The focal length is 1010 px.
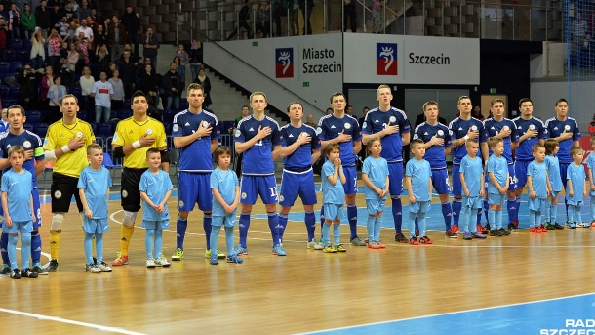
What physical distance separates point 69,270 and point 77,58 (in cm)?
1844

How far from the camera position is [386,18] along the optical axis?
34.2m

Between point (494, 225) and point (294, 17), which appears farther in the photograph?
point (294, 17)

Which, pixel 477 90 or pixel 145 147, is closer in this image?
pixel 145 147

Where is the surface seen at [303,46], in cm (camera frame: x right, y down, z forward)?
(21, -407, 3401)

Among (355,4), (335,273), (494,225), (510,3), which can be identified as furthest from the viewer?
(510,3)

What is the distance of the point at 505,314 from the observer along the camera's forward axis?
985 cm

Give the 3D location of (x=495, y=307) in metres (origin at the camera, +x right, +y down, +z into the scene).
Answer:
(2.02, 1.42, 10.29)

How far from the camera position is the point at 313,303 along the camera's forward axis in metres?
10.7

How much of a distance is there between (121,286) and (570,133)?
9.84m

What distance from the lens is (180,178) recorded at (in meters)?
14.1

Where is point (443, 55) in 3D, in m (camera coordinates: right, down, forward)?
(5.19, -3.99, 35.90)

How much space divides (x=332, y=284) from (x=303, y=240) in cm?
470

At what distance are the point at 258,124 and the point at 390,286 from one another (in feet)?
12.3

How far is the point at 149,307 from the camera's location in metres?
10.5

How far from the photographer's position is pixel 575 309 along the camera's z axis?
33.1ft

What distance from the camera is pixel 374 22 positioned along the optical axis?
33.8 metres

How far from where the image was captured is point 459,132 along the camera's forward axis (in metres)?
17.1

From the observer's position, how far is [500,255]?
1437 cm

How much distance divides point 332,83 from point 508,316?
2437cm

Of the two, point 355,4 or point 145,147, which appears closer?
point 145,147

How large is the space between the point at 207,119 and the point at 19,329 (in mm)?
5403

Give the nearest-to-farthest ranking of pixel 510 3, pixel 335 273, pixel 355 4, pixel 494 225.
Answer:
pixel 335 273 < pixel 494 225 < pixel 355 4 < pixel 510 3
